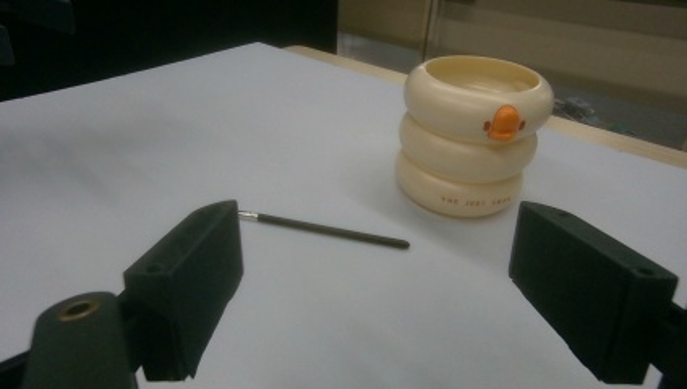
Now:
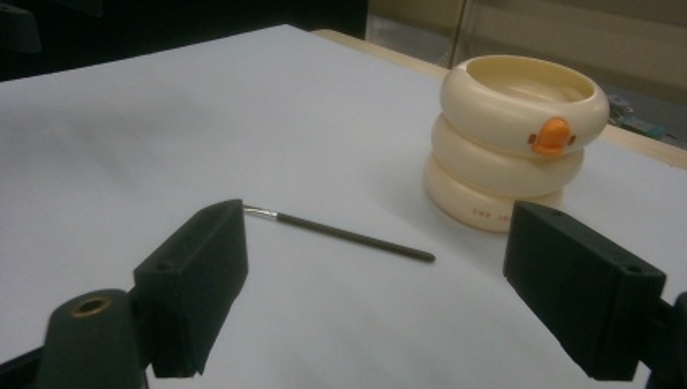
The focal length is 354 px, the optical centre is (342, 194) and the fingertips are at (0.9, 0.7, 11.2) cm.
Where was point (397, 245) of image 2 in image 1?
[373, 235]
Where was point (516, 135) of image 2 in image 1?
[472, 124]
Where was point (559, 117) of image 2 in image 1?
[509, 104]
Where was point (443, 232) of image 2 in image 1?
[415, 221]
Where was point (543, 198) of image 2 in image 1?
[505, 182]
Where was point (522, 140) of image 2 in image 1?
[478, 128]
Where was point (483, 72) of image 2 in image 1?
[442, 71]
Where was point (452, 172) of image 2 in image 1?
[421, 165]
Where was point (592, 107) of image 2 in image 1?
[538, 96]
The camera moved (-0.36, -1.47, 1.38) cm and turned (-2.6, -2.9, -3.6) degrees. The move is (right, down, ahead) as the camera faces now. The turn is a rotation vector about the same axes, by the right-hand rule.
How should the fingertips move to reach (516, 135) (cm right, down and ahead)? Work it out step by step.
Same point in image 1: (472, 124)
Lens distortion: small
Corrected for the turn = (472, 124) rotated by (2.6, 2.9, 3.6) degrees = (499, 115)
Shift in y = 115 - 135 = -20 px
Pixels from centre = 115 - 194 = -79 px
Depth = (focal length * move down - pixels from centre * move ahead) / shift = (354 * (-1.47) - (-79) * 1.38) / (-20) = (-520.38 - (-109.02)) / (-20) = -411.36 / (-20) = 20.6 cm
Right of the camera = (x - centre x) * depth / focal length = (516 - 342) * 20.6 / 354 = 10.1 cm
Down from the camera = (y - centre y) * depth / focal length = (135 - 194) * 20.6 / 354 = -3.4 cm
Offset = (right, down, depth) - fingertips = (10.1, -3.4, 20.6) - (0.9, 0.7, 11.2) = (9.2, -4.1, 9.4) cm
Would closing now pinch that exact spot? no
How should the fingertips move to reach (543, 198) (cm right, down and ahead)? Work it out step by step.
Same point in image 1: (505, 182)
Lens distortion: small
Corrected for the turn = (505, 182) rotated by (2.6, 2.9, 3.6) degrees = (529, 177)
Shift in y = 177 - 198 = -21 px
Pixels from centre = 177 - 194 = -17 px
Depth = (focal length * move down - pixels from centre * move ahead) / shift = (354 * (-1.47) - (-17) * 1.38) / (-21) = (-520.38 - (-23.46)) / (-21) = -496.92 / (-21) = 23.7 cm
Right of the camera = (x - centre x) * depth / focal length = (543 - 342) * 23.7 / 354 = 13.5 cm
Down from the camera = (y - centre y) * depth / focal length = (198 - 194) * 23.7 / 354 = 0.3 cm
Offset = (right, down, depth) - fingertips = (13.5, 0.3, 23.7) - (0.9, 0.7, 11.2) = (12.6, -0.4, 12.5) cm
Would closing now pinch that exact spot? no
